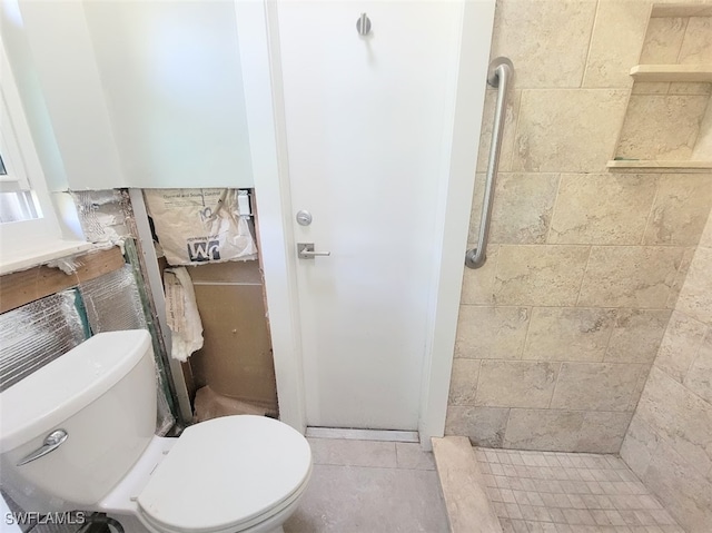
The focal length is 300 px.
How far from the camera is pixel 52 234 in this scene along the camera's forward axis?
1009mm

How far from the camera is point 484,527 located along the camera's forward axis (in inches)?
40.9

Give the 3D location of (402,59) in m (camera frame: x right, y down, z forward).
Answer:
(0.16, -0.72, 1.05)

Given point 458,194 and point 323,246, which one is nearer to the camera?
point 458,194

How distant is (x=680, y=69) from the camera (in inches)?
33.7

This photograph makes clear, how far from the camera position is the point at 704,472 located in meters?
1.02

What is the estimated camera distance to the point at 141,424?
94cm

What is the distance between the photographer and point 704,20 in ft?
2.96

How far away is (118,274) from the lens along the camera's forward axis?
118 centimetres

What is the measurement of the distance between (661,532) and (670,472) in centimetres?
20

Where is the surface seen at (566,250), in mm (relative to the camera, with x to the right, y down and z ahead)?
(752, -56, 1074)

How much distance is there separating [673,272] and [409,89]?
115cm

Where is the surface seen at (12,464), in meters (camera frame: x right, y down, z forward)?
(-0.72, 0.42, 0.63)

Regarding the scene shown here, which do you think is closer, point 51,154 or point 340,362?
point 51,154

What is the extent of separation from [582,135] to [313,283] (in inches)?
42.9

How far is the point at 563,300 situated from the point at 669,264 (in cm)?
36

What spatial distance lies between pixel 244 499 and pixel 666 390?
5.00 feet

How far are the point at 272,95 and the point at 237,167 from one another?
0.95ft

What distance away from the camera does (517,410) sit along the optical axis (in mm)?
1302

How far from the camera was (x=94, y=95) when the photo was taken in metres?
1.04

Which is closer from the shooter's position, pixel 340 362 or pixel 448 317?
pixel 448 317
